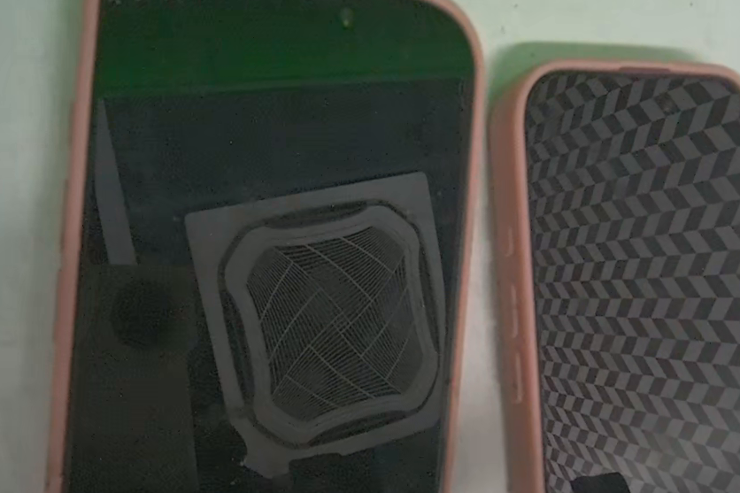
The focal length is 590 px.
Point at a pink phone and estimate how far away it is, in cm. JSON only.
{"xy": [281, 114], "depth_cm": 11.2}
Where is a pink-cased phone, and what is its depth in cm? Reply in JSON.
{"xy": [622, 143], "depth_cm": 13.9}
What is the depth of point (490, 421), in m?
0.142
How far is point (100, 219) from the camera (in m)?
0.102
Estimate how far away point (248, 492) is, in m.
0.113
